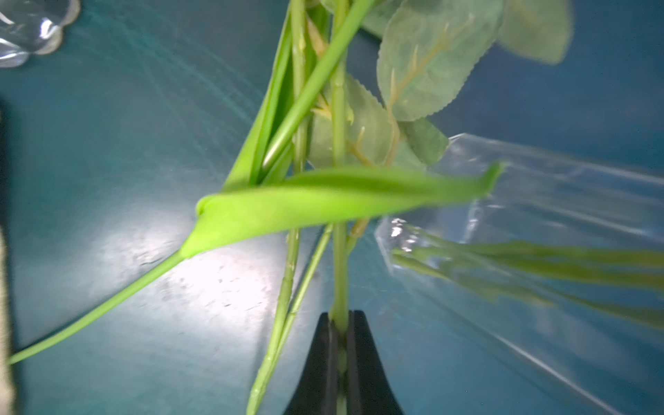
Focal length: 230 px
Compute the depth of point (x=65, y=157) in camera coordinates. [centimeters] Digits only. 14.0
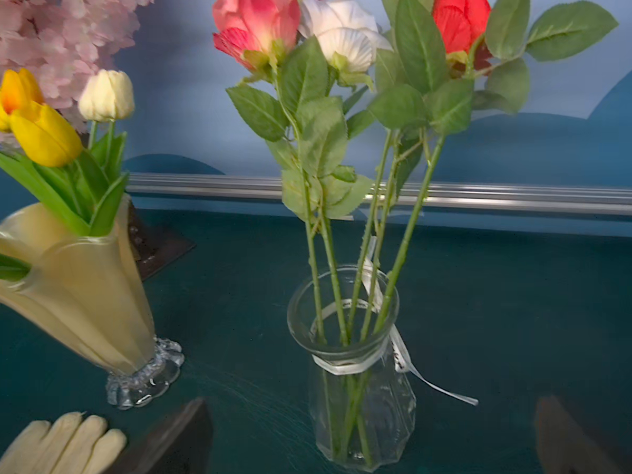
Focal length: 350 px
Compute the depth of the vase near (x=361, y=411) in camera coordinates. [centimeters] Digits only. 32.2
